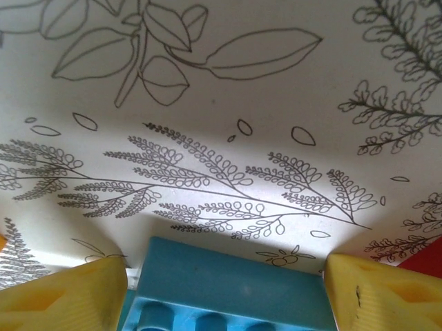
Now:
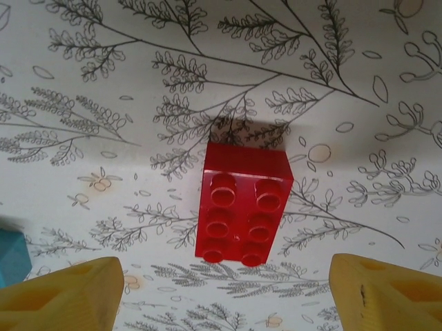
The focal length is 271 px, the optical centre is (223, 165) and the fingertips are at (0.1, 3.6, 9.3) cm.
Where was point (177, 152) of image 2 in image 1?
[413, 238]
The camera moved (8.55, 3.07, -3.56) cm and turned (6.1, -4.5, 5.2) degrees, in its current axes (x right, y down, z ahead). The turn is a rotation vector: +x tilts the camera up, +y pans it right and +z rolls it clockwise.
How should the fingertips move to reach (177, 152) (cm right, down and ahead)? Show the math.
Match in image 1: (413, 238)
Lens distortion: small
Without the rotation = (413, 238) rotated by (-6.1, 4.5, -5.2) degrees = (462, 255)
Shift in x = 462 - 177 = 285 px
Pixels from centre = 462 - 223 = 239 px
Depth = (focal length · move right - pixels from centre · move ahead) / shift = (271 · 8.55 - 239 · (-3.56)) / 285 = (2317.05 - (-850.84)) / 285 = 3167.89 / 285 = 11.1 cm
Right of the camera = (x - centre x) · depth / focal length = (177 - 223) · 11.1 / 271 = -1.9 cm
Down from the camera = (y - centre y) · depth / focal length = (152 - 165) · 11.1 / 271 = -0.5 cm
From the fingertips = (right, down, depth) - fingertips = (-1.9, -0.5, 11.1) - (0.1, 3.6, 9.3) = (-2.0, -4.1, 1.8) cm
Would closing now pinch that exact spot? no
